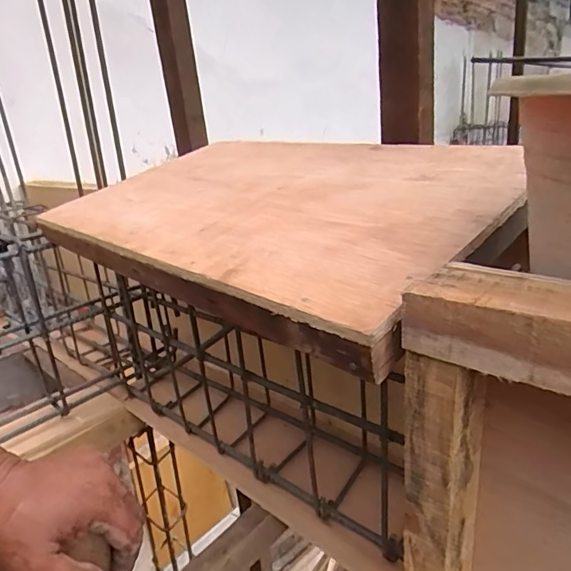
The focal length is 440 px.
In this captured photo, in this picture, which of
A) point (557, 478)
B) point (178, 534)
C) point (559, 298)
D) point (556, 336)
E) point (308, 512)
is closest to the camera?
point (556, 336)

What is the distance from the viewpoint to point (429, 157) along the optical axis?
581mm

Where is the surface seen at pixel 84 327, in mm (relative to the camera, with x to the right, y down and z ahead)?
(-563, 117, 1243)

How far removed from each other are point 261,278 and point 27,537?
0.821 feet

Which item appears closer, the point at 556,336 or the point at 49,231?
the point at 556,336

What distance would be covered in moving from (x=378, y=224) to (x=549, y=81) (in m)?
0.210

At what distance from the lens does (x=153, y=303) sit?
999mm

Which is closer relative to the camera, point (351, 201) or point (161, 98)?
point (351, 201)

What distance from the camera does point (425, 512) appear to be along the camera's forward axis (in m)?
0.336

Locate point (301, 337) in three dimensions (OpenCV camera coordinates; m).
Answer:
(0.012, 0.041, 0.351)

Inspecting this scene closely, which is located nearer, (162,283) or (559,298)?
(559,298)

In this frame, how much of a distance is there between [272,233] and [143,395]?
22.63 inches

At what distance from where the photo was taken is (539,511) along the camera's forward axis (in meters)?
0.335

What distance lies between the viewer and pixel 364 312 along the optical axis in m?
0.315

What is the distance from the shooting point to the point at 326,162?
674 mm

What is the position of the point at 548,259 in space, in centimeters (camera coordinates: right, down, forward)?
(17.9, -1.8, 30.5)

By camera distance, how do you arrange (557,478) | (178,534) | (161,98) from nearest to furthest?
(557,478), (178,534), (161,98)

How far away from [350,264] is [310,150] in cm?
41.5

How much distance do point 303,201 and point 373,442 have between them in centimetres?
44.1

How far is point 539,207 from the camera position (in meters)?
0.308

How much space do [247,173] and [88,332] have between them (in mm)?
796

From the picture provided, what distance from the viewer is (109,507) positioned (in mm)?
332

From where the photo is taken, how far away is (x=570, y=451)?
0.307 metres
